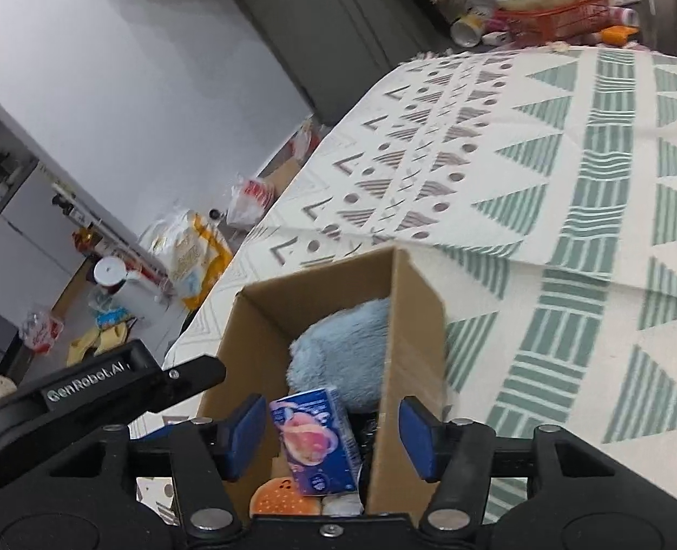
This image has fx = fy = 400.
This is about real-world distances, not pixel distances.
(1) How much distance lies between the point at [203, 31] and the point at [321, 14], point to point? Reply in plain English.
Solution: About 17.4 inches.
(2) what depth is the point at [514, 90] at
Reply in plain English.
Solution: That's 18.0 inches.
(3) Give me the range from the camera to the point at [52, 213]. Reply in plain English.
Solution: Looks like 76.2 inches.
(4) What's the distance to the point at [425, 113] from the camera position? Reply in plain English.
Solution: Its depth is about 20.4 inches.
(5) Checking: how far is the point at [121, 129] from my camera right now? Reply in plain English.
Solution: Somewhere near 45.1 inches.
